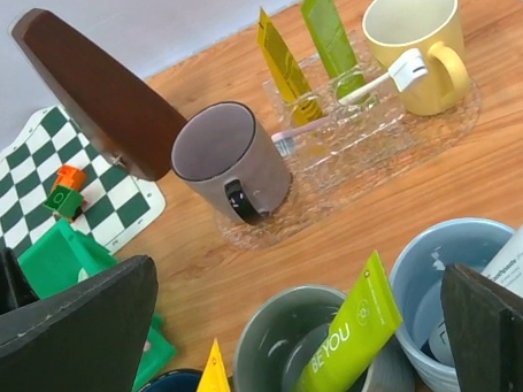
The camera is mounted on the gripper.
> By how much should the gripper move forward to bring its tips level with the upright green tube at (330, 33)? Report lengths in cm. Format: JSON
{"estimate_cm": 29.5}
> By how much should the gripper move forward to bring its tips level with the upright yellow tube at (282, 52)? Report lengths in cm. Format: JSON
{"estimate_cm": 28.8}
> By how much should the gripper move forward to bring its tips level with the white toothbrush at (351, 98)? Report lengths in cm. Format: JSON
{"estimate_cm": 25.7}
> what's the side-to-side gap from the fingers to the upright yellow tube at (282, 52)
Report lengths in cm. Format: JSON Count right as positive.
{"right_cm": -2.4}
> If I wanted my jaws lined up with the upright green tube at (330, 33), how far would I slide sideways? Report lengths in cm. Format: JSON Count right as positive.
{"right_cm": 1.7}
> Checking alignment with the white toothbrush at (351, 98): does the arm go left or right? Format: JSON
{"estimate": "right"}
